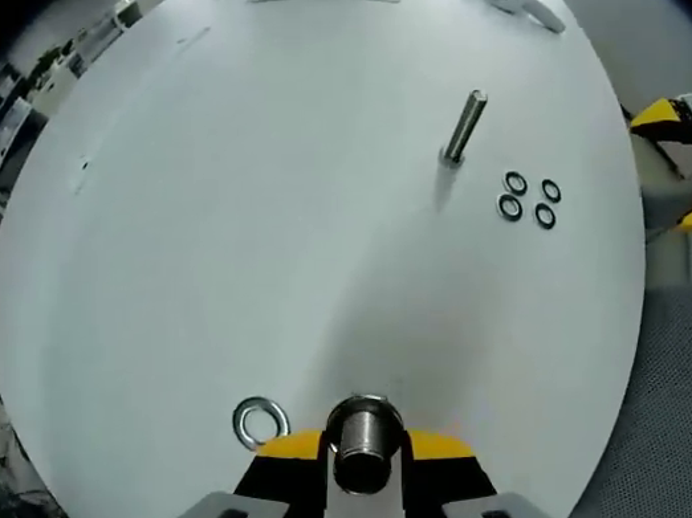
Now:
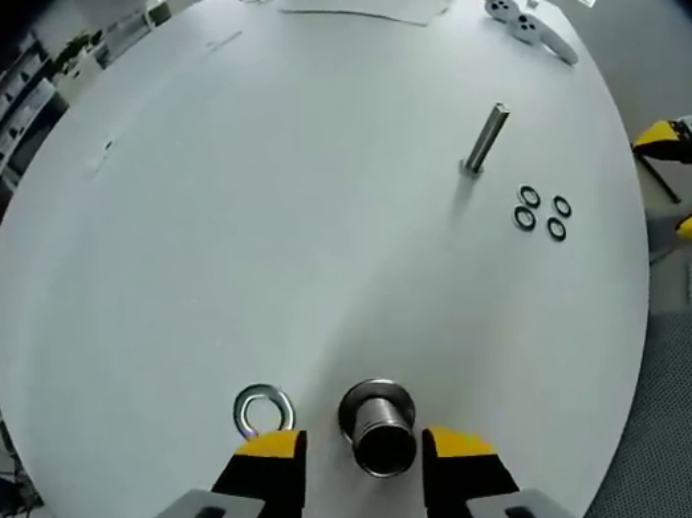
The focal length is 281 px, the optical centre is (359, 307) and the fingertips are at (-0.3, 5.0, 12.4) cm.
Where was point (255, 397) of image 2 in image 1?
[251, 409]
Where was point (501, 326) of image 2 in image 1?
[488, 322]
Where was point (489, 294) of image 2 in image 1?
[475, 291]
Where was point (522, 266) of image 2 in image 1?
[510, 258]
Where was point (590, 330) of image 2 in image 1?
[582, 319]
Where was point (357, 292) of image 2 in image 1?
[340, 298]
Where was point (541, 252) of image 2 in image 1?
[530, 241]
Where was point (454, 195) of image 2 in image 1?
[434, 187]
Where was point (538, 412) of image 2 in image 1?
[527, 405]
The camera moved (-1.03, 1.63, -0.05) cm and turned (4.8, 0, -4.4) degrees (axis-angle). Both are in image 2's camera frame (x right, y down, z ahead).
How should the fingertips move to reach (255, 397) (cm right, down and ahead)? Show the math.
In image 1: (251, 409)
Lens distortion: significant, but it mostly cancels in the depth
Corrected for the turn = (251, 409) rotated by (-4.8, 0, 4.4) degrees = (239, 427)
Disparity in y = 427 − 397 = 30 px
Pixels from centre = 427 − 307 = 120 px
Depth = (focal length × move down − pixels from centre × move ahead) / disparity = (281 × 1.63 − 120 × (-0.05)) / 30 = (458.03 − (-6)) / 30 = 464.03 / 30 = 15.5 cm
Right of the camera ≈ -6.3 cm
Down from the camera ≈ 5.4 cm
From the fingertips = (right, down, depth) − fingertips = (-6.3, 5.4, 15.5) − (-0.3, 5.0, 12.4) = (-6.0, 0.4, 3.1) cm
Between the fingers? no
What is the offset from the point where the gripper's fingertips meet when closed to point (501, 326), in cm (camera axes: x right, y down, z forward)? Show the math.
In image 1: (488, 322)
Lens distortion: significant, but it mostly cancels in the depth
Corrected for the turn = (488, 322) rotated by (-4.8, 0, 4.4) degrees = (487, 356)
Disparity in y = 356 − 326 = 30 px
Pixels from centre = 356 − 307 = 49 px
Depth = (focal length × move down − pixels from centre × move ahead) / disparity = (281 × 1.63 − 49 × (-0.05)) / 30 = (458.03 − (-2.45)) / 30 = 460.48 / 30 = 15.3 cm
Right of the camera ≈ 8.5 cm
Down from the camera ≈ 1.1 cm
From the fingertips = (right, down, depth) − fingertips = (8.5, 1.1, 15.3) − (-0.3, 5.0, 12.4) = (8.8, -3.9, 2.9) cm
Between the fingers? no
